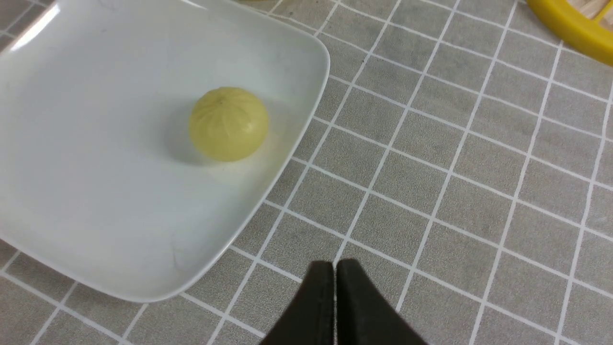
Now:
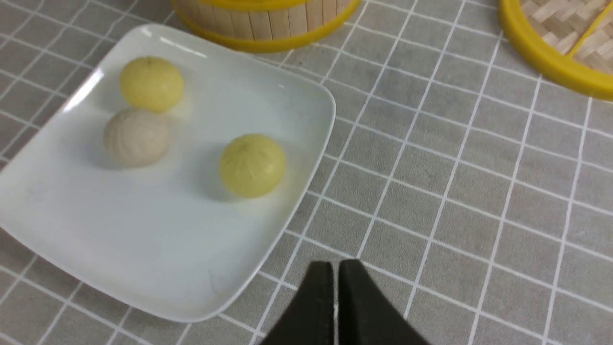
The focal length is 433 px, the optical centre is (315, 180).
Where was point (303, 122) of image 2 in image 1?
[291, 79]
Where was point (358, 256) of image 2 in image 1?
[348, 234]
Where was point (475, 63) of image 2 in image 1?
[489, 25]
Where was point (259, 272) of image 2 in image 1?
[231, 247]
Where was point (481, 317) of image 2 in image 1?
[486, 308]
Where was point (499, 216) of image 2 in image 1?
[511, 196]
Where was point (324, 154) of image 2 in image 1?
[314, 117]
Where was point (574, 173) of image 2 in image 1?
[597, 151]
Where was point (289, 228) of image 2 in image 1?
[269, 198]
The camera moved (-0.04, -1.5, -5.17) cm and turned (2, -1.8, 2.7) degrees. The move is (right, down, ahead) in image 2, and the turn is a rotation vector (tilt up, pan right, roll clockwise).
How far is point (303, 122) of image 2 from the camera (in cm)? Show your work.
Match in image 1: (291, 79)
Lens distortion: small
Without the rotation = (291, 79) rotated by (-2, 1.8, -2.7) degrees = (300, 96)
Disparity in y = 96 - 122 = -26 px
Pixels from centre = 96 - 180 = -84 px
Depth = (focal length · move down - pixels from centre · move ahead) / disparity = (433 · (-1.5) - (-84) · (-5.17)) / (-26) = (-649.5 - 434.28) / (-26) = -1083.78 / (-26) = 41.7 cm
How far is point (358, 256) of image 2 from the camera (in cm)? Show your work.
Match in image 1: (348, 234)
Lens distortion: small
Without the rotation = (348, 234) rotated by (-2, 1.8, -2.7) degrees = (365, 248)
Disparity in y = 248 - 256 = -8 px, too small to triangulate
Depth ≈ 35.4 cm
